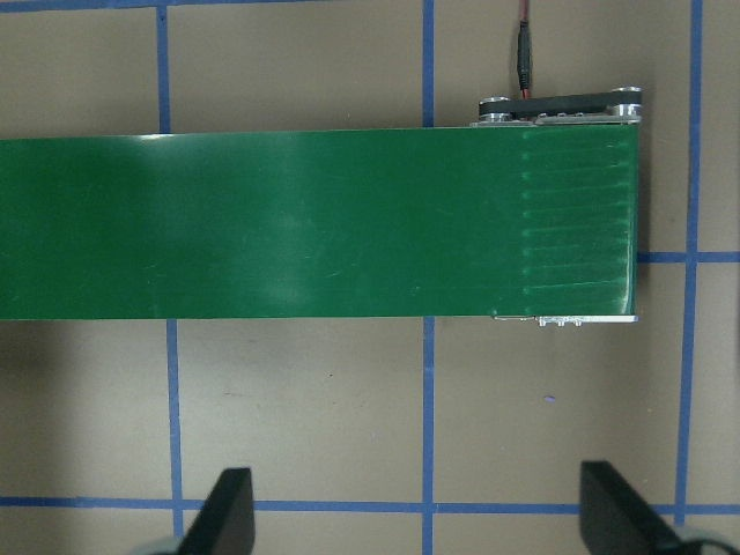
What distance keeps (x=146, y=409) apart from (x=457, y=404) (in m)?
0.30

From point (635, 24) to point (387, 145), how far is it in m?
0.25

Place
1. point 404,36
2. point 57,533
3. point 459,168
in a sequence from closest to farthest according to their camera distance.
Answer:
1. point 459,168
2. point 404,36
3. point 57,533

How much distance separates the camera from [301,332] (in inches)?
19.70

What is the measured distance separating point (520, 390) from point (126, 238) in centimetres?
36.9

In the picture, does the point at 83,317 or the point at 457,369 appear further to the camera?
the point at 457,369

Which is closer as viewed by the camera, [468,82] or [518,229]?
[518,229]

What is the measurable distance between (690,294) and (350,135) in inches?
13.27

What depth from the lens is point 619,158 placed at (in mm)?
414

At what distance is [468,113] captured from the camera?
47.9 centimetres

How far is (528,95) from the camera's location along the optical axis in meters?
0.47

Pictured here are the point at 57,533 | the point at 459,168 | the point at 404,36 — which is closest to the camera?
the point at 459,168

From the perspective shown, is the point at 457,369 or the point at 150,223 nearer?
the point at 150,223

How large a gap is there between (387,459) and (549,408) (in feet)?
0.52

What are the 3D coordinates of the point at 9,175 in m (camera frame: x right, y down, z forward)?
(-0.295, -0.082, 0.430)

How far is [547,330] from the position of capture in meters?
0.49

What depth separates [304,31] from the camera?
47.7cm

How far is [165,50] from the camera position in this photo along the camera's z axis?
1.583ft

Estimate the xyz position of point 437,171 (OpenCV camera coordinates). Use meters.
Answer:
(0.050, -0.083, 0.420)

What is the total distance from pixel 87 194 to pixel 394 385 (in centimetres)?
31.0

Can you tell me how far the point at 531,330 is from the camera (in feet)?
1.61

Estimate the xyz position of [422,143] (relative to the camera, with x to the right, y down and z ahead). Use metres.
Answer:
(0.038, -0.104, 0.418)

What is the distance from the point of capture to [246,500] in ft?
0.46
